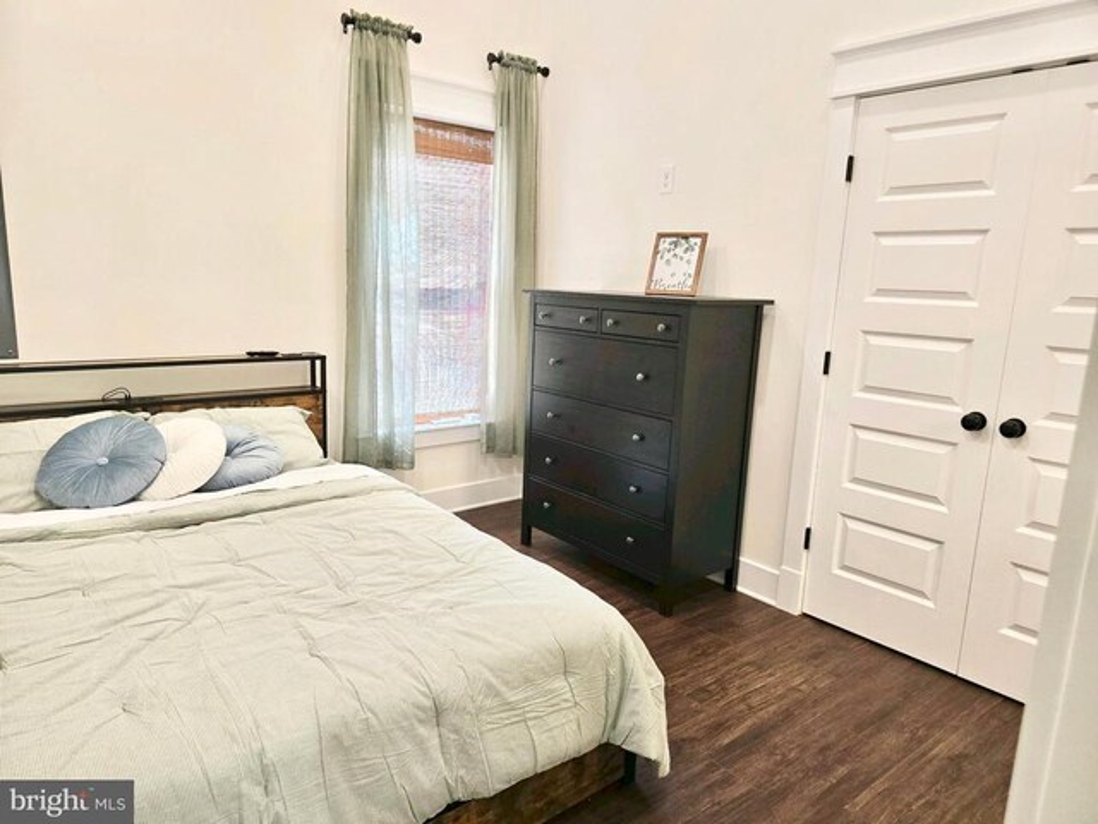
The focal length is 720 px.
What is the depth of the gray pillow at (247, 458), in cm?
266.8
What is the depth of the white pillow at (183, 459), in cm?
251.8
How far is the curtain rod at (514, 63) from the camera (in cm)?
384.0
